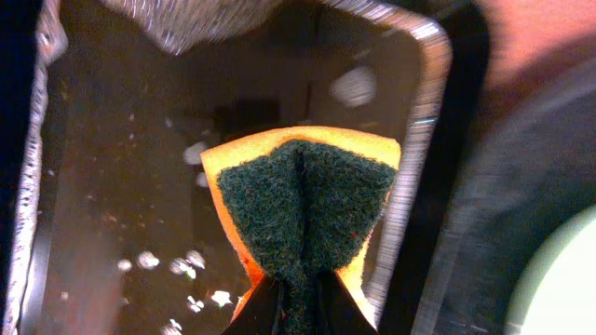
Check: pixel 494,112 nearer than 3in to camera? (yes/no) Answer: No
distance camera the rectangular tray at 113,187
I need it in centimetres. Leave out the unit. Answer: 13.3
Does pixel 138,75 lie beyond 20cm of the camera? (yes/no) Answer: No
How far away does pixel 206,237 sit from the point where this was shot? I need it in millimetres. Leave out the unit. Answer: 144
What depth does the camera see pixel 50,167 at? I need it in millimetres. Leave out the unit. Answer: 127
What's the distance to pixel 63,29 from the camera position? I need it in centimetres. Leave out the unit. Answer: 12.0
